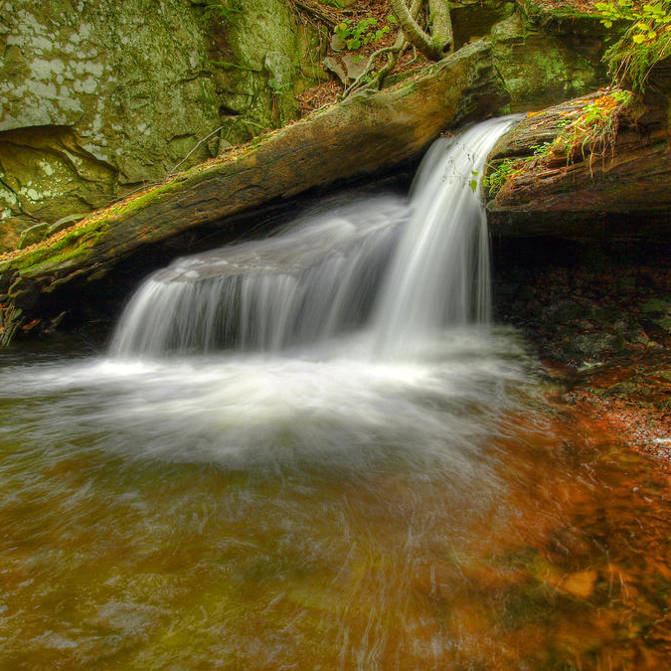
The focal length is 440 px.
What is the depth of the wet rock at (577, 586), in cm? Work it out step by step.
Opposite edges: (561, 585), (595, 585)
Actual span ≈ 13.1 cm
Span in the image = 595 − 561 = 34 px
Depth = focal length × actual span ÷ span in the image = 440 × 13.1 ÷ 34 = 169.5 cm
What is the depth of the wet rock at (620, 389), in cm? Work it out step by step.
Opposite edges: (604, 390), (638, 387)
Actual span ≈ 26.6 cm
Span in the image = √((638 − 604)² + (390 − 387)²) = 34 px
Depth = focal length × actual span ÷ span in the image = 440 × 26.6 ÷ 34 = 344.2 cm
